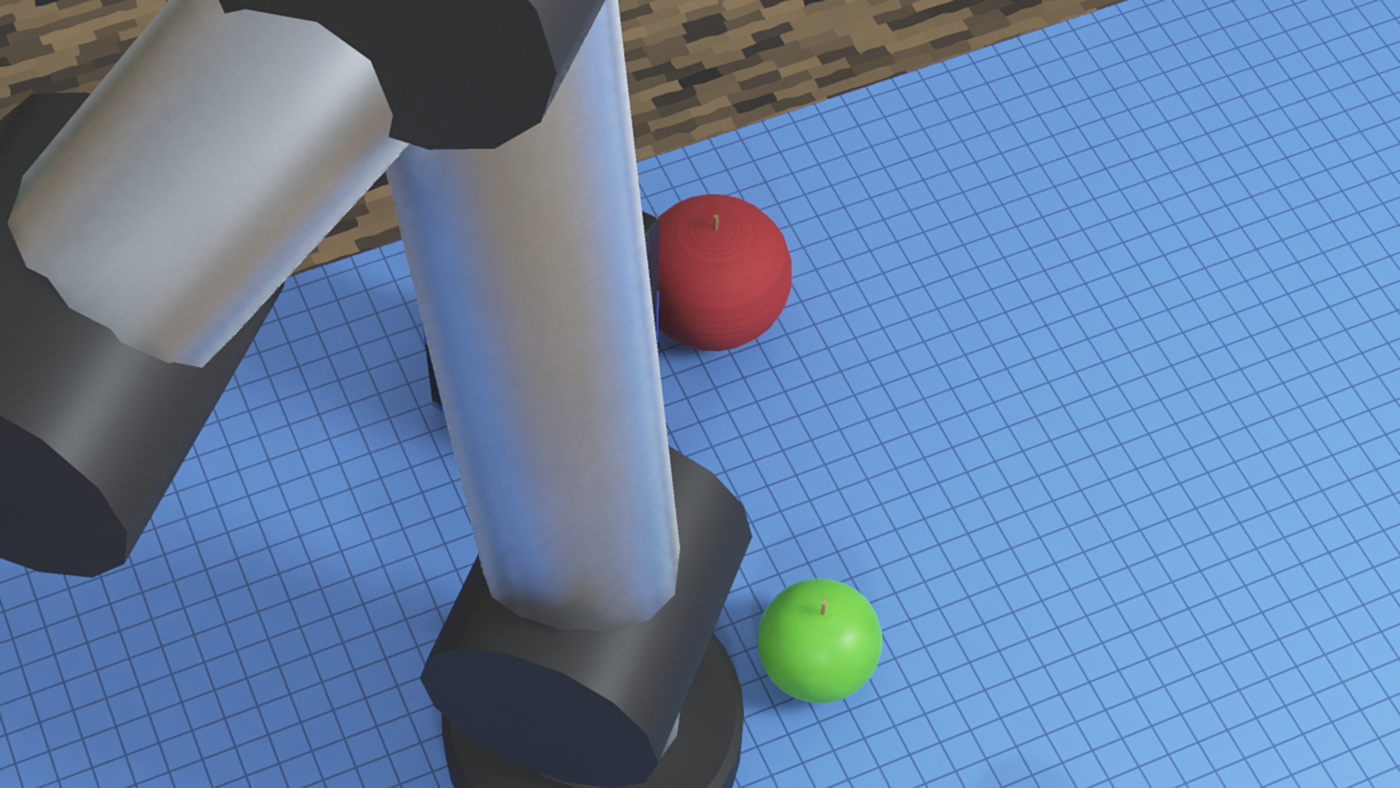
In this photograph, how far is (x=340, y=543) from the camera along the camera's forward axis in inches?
48.76

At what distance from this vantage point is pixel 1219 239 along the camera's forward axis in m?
1.357

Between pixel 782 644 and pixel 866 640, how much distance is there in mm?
40

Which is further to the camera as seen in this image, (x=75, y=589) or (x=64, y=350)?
(x=75, y=589)

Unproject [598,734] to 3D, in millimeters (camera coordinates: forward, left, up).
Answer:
(1029, 42, -142)

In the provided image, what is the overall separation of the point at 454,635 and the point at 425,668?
0.027 meters

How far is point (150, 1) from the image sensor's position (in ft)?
8.757

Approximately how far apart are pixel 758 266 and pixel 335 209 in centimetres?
52.1

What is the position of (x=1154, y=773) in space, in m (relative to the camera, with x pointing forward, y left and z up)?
(1.179, -0.218, -0.182)

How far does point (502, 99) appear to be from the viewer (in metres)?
0.700

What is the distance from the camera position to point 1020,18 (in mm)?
2683

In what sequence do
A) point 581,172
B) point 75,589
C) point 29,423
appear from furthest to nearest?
point 75,589 > point 581,172 > point 29,423

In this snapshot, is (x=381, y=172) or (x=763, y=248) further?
(x=763, y=248)

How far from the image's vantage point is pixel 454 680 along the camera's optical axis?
1.037 m

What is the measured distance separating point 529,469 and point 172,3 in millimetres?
240

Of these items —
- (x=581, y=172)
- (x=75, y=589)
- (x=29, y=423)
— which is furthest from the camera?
(x=75, y=589)

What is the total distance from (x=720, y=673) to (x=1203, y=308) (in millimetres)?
359

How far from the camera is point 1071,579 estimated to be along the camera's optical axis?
1236 mm

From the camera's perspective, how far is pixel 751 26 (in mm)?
2668

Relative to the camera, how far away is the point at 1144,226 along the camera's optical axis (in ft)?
4.463

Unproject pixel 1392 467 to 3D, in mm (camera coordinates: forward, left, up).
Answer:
(1277, -360, -38)

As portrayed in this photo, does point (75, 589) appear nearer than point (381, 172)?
No

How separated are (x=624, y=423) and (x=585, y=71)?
0.186 metres
